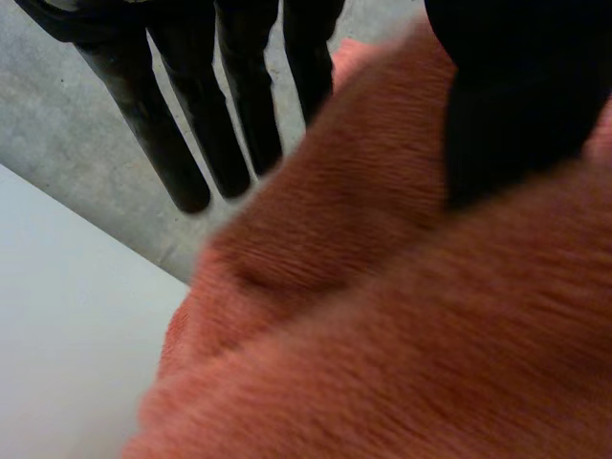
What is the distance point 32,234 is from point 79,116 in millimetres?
155

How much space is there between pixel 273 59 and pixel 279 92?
0.04 meters

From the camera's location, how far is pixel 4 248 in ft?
1.10

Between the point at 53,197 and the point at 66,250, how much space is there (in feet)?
0.35

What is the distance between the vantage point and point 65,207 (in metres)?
0.43

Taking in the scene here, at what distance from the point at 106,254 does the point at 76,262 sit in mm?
42

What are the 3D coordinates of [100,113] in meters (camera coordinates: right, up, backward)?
(-0.243, 0.141, -0.439)

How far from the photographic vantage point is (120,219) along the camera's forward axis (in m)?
0.47

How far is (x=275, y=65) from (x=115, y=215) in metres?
0.28

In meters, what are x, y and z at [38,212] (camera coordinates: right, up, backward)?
(-0.284, 0.021, -0.393)

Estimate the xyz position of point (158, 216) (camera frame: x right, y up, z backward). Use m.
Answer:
(-0.189, 0.021, -0.476)

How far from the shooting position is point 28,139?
426 mm

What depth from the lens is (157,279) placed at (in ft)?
1.46

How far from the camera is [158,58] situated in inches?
17.42

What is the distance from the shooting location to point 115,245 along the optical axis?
0.44 metres

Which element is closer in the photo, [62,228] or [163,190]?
[62,228]

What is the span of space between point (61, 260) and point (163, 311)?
110 mm

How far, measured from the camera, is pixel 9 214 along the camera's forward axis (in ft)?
1.21

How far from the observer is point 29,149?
42.8 cm
